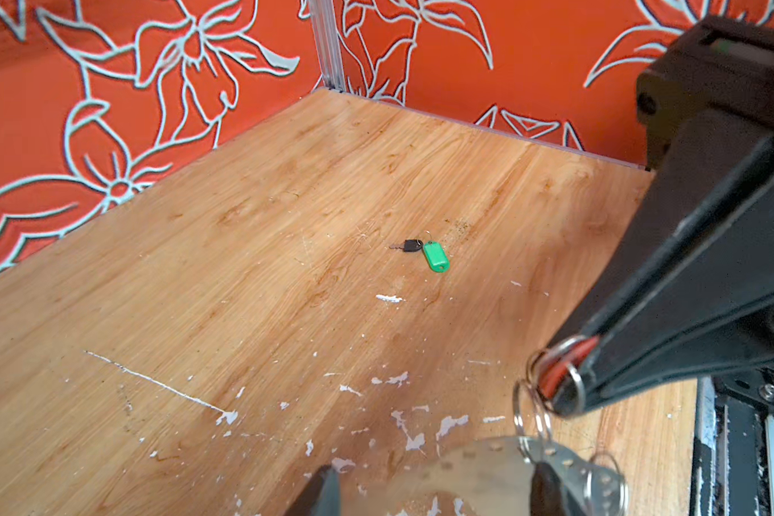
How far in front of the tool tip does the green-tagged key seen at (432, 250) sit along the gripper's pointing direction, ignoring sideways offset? 0.355 metres in the pointing direction.
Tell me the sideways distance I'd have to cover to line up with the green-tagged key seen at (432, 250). Roughly 0.004 metres right.
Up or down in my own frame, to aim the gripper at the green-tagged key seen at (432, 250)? Move down.
